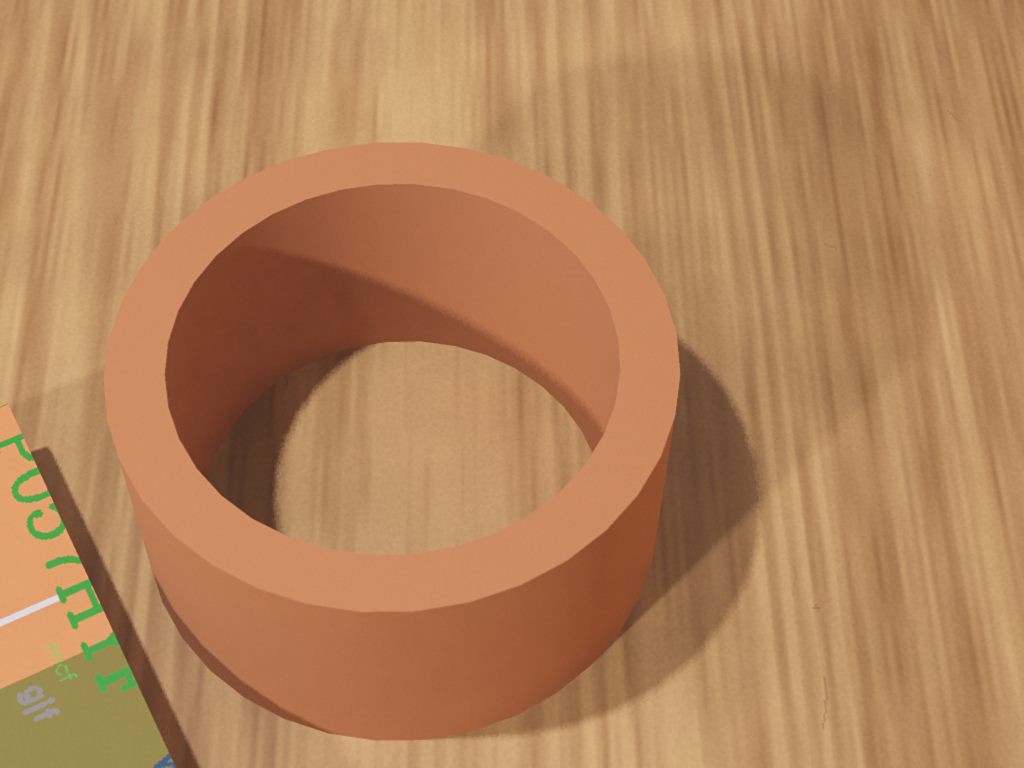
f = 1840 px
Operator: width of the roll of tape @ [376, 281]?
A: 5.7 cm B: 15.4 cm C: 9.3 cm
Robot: C
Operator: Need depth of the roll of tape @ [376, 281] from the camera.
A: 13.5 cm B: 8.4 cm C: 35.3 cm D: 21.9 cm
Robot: C
